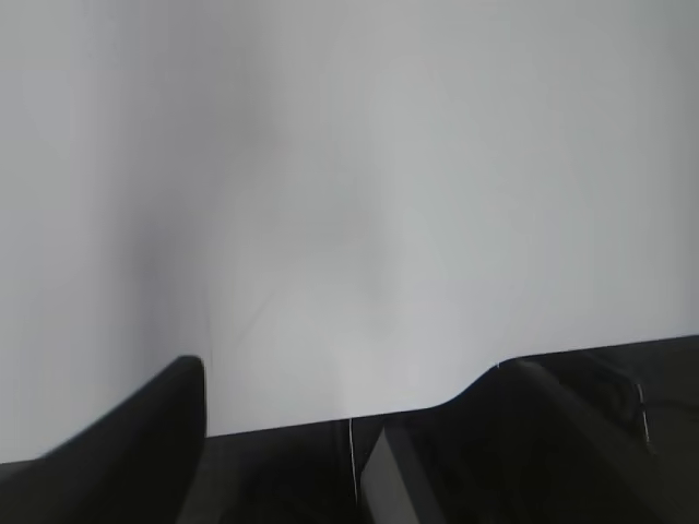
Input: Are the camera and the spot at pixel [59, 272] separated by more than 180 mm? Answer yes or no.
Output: Yes.
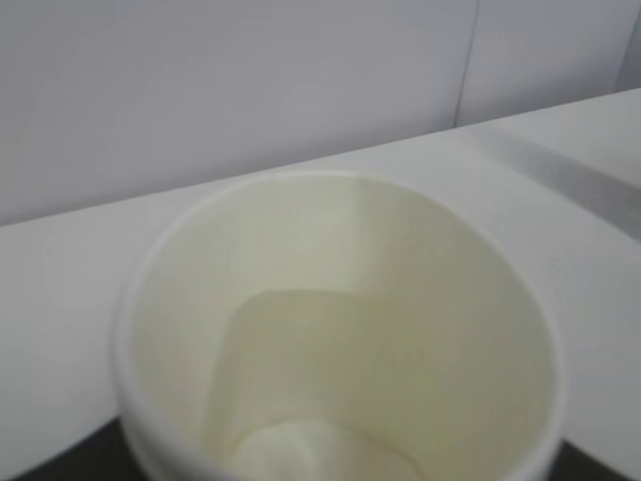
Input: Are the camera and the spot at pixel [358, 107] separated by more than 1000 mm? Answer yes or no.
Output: No.
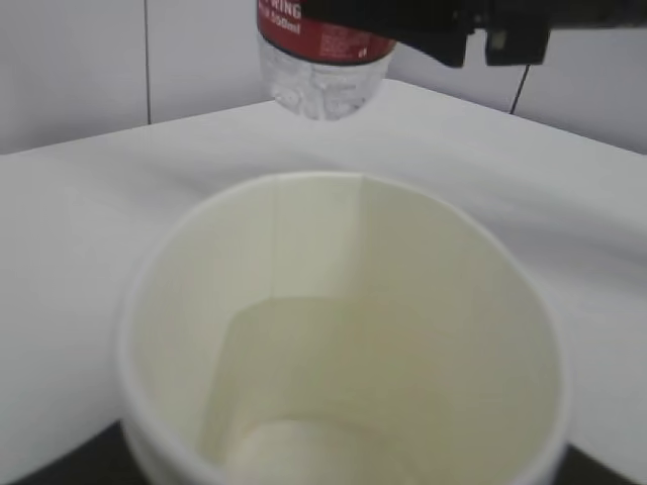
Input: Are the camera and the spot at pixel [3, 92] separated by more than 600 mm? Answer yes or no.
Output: No.
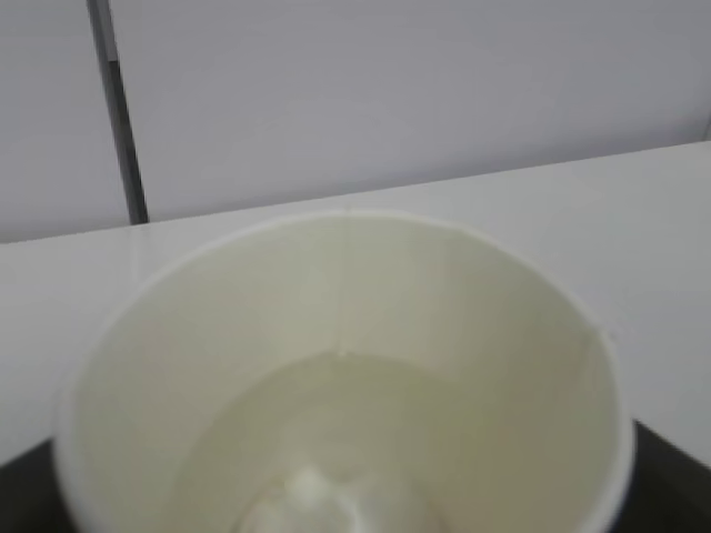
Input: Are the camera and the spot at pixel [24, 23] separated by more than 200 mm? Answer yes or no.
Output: Yes.
